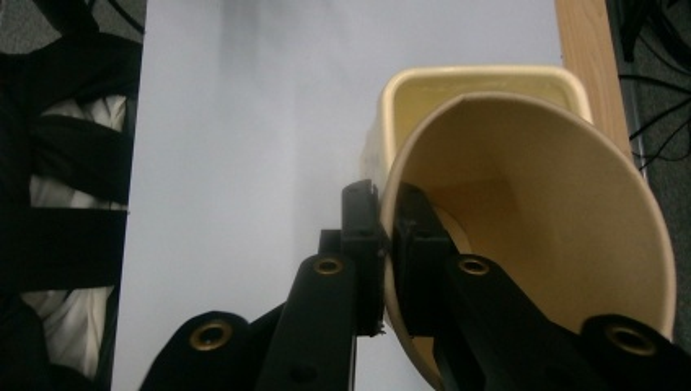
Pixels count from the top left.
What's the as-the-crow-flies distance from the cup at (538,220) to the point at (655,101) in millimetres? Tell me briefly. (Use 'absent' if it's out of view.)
Roughly 1501 millimetres.
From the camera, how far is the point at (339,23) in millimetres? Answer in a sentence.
The camera is 416 millimetres from the point at (339,23).
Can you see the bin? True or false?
true
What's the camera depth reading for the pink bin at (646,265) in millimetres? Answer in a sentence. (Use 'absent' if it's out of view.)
absent
